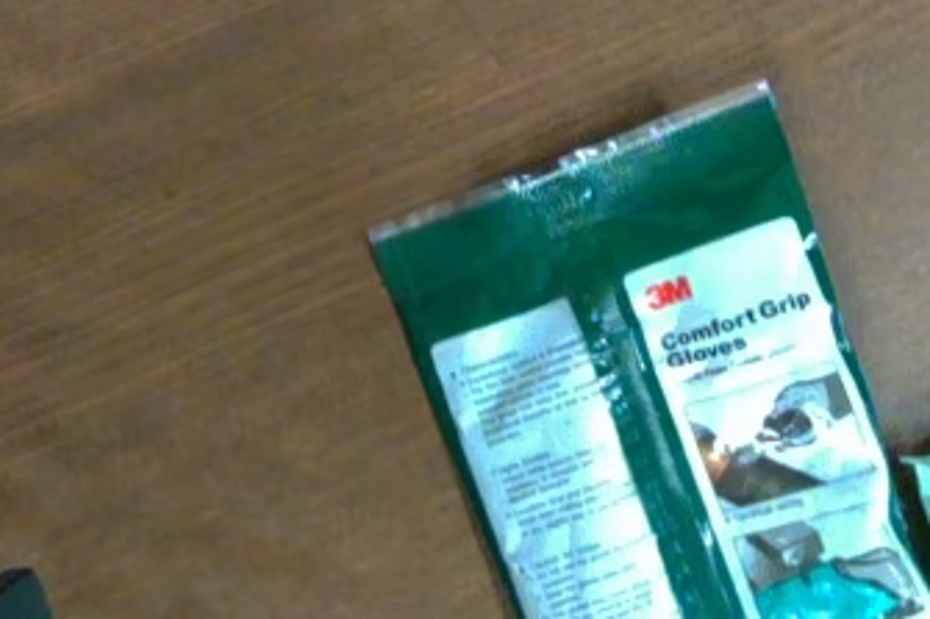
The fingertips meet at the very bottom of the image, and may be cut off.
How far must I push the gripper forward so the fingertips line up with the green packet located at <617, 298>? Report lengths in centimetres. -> 20.1
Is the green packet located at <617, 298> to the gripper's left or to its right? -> right
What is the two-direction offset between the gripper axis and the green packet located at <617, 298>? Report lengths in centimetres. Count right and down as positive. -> [3.8, 6.1]
